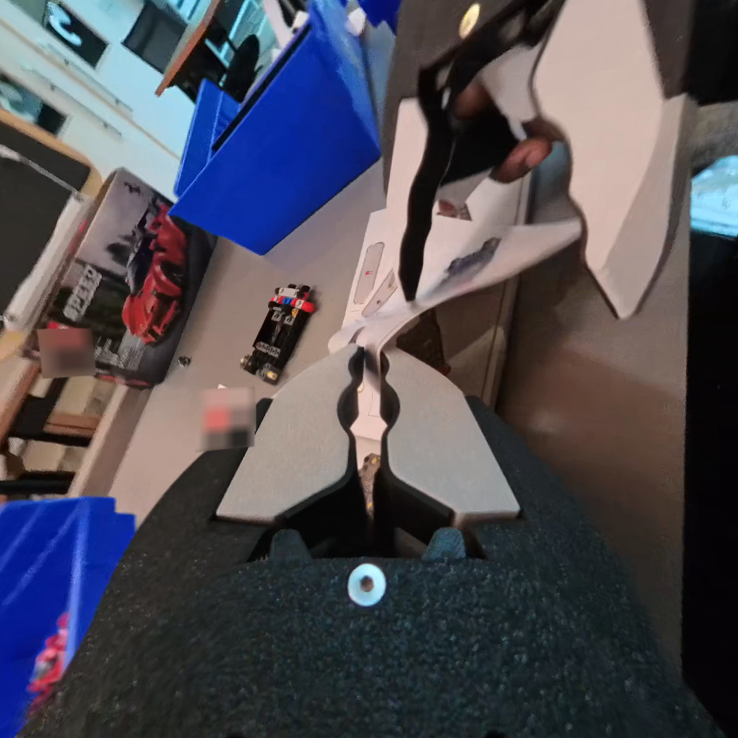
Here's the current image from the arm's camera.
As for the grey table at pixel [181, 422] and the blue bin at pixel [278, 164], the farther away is the grey table.
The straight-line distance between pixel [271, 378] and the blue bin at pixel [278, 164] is 19.8 cm.
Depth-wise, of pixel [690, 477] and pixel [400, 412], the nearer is pixel [400, 412].
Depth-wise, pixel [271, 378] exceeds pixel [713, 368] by 15.6 cm.
